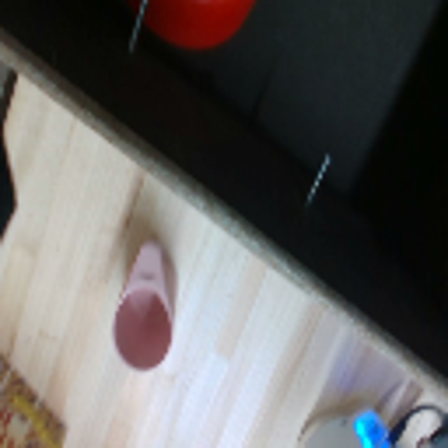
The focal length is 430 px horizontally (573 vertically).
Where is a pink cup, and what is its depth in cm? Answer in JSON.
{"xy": [145, 320], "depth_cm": 59.3}
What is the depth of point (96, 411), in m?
0.666
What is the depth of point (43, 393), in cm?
65.6
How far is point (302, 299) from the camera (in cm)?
61.4
